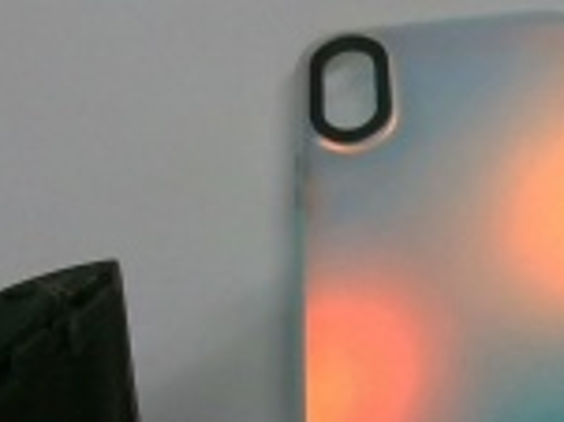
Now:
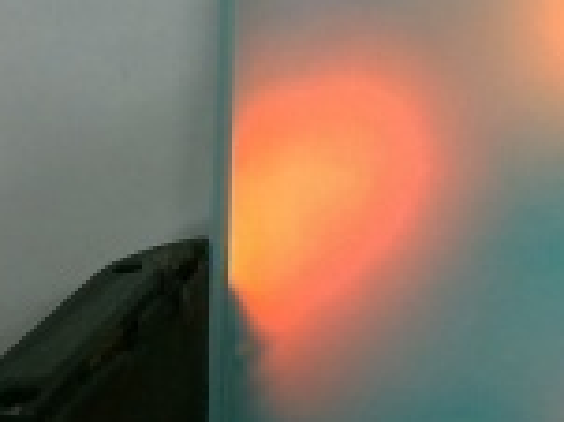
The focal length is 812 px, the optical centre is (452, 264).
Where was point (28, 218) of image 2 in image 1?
[181, 367]
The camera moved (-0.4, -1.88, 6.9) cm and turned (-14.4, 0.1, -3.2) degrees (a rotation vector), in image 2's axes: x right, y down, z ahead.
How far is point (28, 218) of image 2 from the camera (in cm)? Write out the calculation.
In image 1: (181, 367)
Lens distortion: small
With the camera's turn undone = (181, 367) rotated by (14.4, -0.1, 3.2) degrees = (179, 146)
Disparity in x = 179 - 28 = 151 px
Pixels from centre = 179 - 452 = -273 px
Depth = (focal length * move right - pixels from centre * move ahead) / disparity = (812 * (-0.4) - (-273) * 6.9) / 151 = (-324.8 - (-1883.7)) / 151 = 1558.9 / 151 = 10.3 cm
